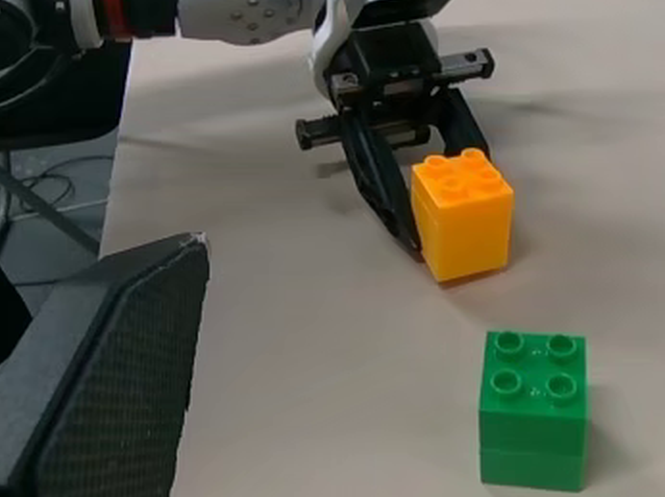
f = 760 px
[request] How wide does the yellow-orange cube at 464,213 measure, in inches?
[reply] 1.6 inches.
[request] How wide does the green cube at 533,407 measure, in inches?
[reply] 1.2 inches.
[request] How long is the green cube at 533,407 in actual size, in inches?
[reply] 1.8 inches.
